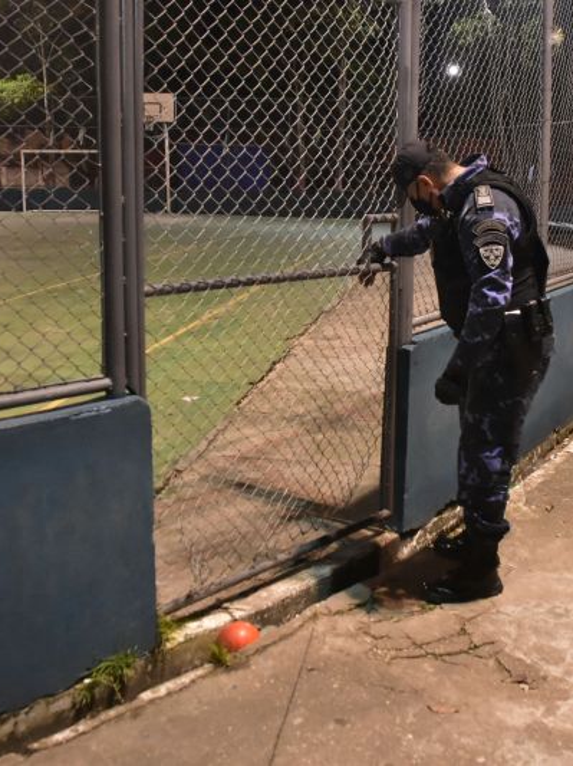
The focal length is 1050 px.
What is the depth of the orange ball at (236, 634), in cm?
394.7
